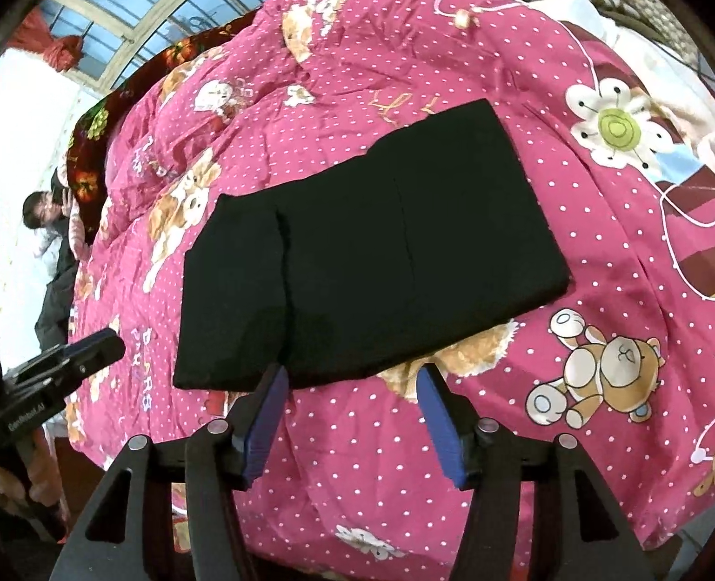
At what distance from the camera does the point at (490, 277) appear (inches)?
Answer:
That's 6.8 inches.
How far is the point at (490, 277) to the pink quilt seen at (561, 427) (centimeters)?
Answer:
Looks like 10.7 centimeters.
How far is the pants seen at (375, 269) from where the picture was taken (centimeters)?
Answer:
Around 21.4 centimeters.
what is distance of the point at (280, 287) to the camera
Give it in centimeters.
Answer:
Somewhere near 25.4 centimeters.
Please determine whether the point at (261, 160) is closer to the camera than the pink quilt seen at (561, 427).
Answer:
no
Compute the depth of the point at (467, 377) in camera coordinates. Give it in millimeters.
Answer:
165 millimeters, roughly.
